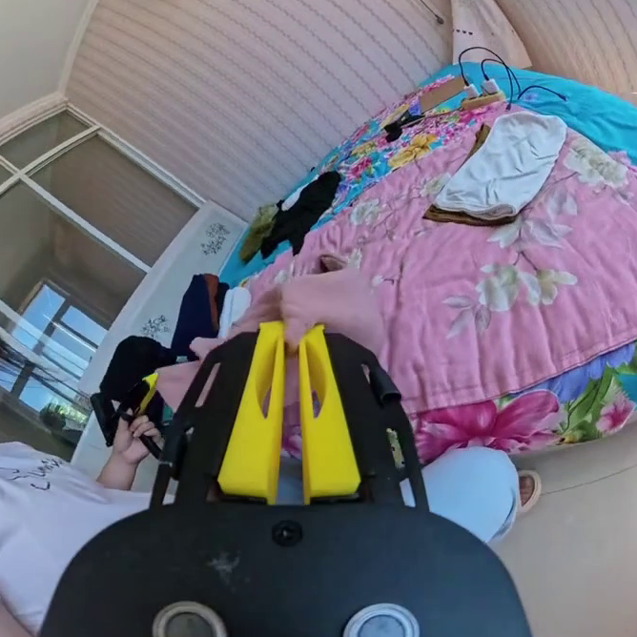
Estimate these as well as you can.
Please compare the surface at (x=390, y=319) and the surface at (x=164, y=181) and say which is nearer to the camera. surface at (x=390, y=319)
please estimate depth for the surface at (x=196, y=163)
(in metres) 1.88
Out of the surface at (x=324, y=531) and the surface at (x=338, y=181), which one is the farther away? surface at (x=338, y=181)
What's the depth to the surface at (x=316, y=88)? (in metres) 1.39
